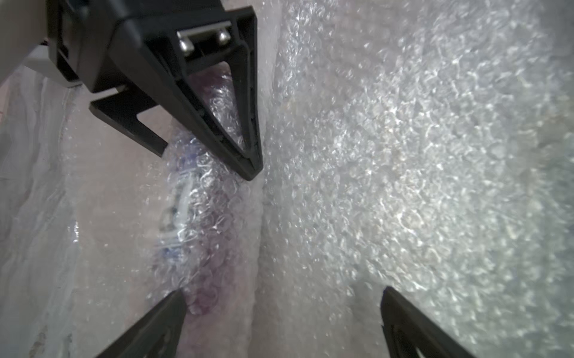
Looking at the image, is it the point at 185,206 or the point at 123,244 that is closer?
the point at 185,206

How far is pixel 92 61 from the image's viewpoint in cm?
8.7

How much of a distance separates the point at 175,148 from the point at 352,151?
0.357ft

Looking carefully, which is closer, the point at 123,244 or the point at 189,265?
the point at 189,265

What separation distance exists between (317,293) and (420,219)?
0.078m

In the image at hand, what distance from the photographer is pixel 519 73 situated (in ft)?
0.366

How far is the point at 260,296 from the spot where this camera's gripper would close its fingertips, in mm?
61

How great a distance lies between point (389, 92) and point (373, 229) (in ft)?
0.279

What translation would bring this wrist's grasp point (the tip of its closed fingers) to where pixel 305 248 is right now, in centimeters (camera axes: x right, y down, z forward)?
(1.7, -0.7, 4.5)

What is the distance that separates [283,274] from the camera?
0.472 ft

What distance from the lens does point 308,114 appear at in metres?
0.151

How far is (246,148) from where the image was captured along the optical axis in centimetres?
11.4

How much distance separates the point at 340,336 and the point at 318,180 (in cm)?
9.4

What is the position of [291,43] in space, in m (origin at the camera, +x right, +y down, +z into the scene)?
(0.008, -0.107, 0.163)

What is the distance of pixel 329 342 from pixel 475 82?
17.3 centimetres

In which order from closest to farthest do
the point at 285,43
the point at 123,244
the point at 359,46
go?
the point at 359,46, the point at 285,43, the point at 123,244

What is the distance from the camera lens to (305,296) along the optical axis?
0.449 ft

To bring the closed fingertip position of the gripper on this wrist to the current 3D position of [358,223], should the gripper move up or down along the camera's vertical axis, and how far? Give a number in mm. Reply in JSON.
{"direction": "up", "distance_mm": 26}

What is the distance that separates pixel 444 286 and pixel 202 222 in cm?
13.5

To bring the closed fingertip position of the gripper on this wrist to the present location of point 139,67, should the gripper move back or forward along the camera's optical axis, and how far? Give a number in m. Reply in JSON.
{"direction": "back", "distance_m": 0.020}

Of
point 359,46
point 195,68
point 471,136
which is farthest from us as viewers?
point 359,46

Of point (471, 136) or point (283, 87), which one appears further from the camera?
point (283, 87)

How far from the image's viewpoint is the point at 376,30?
14.1cm

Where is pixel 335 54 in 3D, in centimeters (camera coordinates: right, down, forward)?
(4.0, -9.0, 14.9)

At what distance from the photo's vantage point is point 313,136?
5.82 inches

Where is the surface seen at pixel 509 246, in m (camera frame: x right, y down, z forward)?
(0.119, 0.031, 0.105)

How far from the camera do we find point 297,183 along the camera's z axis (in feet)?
0.485
